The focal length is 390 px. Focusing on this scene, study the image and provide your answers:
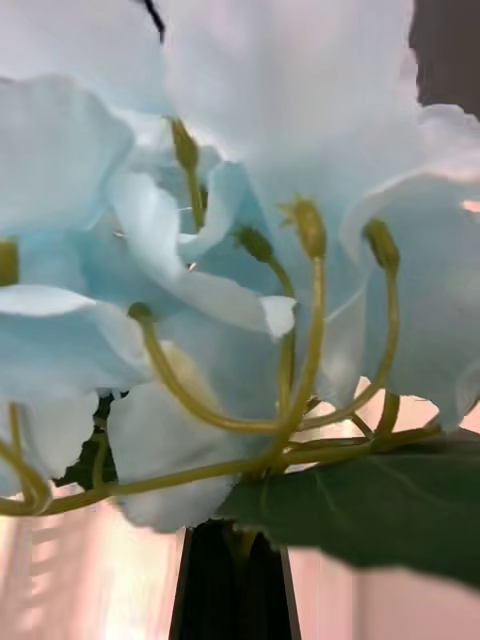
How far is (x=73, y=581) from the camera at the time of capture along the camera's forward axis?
0.37 m

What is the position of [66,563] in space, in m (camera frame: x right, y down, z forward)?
(-0.159, 0.226, 0.360)

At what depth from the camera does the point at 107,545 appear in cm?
38.4

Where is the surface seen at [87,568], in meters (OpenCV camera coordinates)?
(-0.147, 0.244, 0.381)

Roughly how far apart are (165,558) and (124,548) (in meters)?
0.04

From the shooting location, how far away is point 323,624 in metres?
0.32

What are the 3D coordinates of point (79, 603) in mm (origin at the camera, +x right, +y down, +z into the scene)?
(-152, 272, 372)

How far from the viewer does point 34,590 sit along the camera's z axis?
32.5cm

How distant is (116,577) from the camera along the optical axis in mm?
373

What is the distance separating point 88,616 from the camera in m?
0.37

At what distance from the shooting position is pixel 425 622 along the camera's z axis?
318 millimetres

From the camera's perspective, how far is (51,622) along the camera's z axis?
343 mm

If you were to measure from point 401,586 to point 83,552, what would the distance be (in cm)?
29.5

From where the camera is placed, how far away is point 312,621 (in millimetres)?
327
